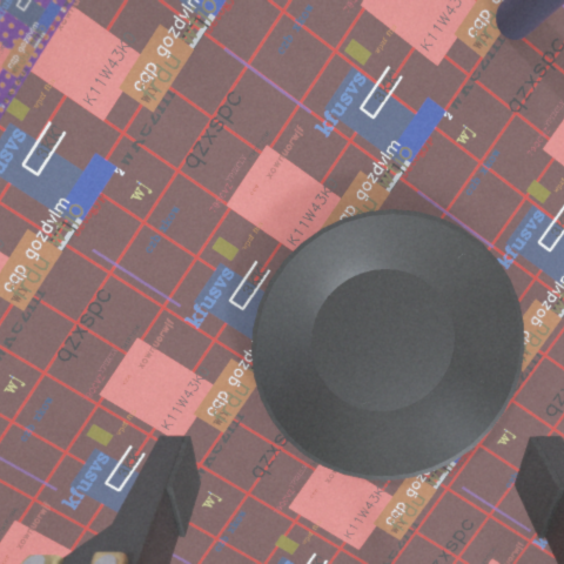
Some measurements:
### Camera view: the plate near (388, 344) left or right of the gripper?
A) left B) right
B) right

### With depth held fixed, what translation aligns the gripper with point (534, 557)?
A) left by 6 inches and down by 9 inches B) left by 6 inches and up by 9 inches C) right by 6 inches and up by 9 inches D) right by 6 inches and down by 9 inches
D) right by 6 inches and down by 9 inches

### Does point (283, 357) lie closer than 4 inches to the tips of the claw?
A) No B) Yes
A) No

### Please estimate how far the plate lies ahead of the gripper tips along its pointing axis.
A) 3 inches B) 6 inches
B) 6 inches

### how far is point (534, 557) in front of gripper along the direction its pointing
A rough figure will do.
4 inches

